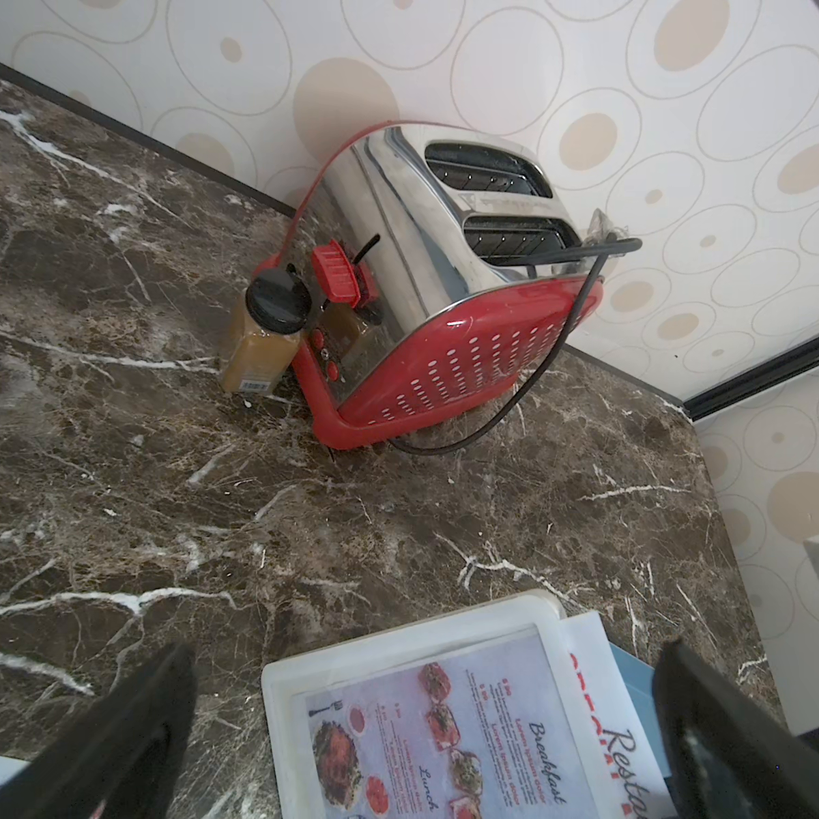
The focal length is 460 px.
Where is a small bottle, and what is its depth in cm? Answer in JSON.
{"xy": [271, 311], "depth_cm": 30.6}
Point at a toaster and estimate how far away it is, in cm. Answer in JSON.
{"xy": [430, 228], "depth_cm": 30.2}
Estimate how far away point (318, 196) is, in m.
0.339
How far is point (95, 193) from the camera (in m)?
0.385
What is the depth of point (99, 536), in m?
0.292
